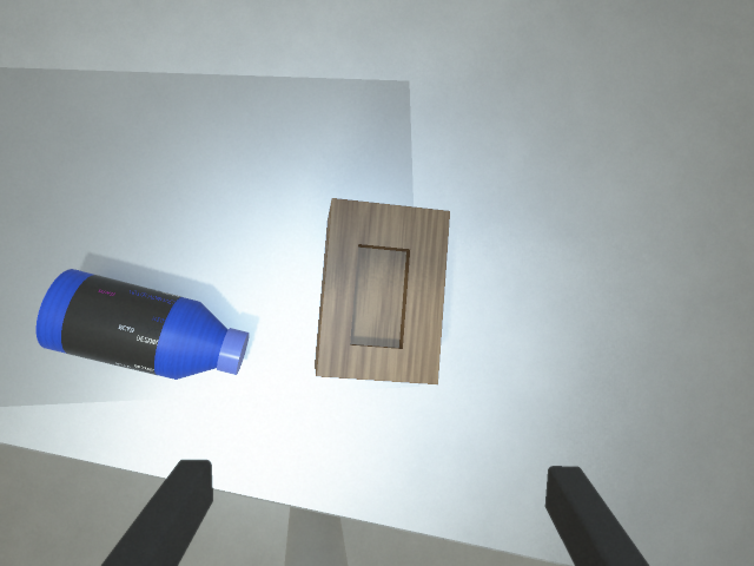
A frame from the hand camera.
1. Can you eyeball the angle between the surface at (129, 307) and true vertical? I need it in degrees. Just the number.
60
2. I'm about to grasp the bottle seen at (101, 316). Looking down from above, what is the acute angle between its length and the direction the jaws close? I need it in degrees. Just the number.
14
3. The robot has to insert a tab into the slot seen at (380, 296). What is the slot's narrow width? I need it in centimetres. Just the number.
3
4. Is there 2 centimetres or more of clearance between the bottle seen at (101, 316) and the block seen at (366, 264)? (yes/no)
Yes
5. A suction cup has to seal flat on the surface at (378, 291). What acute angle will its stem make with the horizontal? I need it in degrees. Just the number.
90
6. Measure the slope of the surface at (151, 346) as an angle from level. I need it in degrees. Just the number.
14
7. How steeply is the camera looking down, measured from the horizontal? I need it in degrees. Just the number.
81
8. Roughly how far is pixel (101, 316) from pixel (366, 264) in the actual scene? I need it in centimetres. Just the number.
17
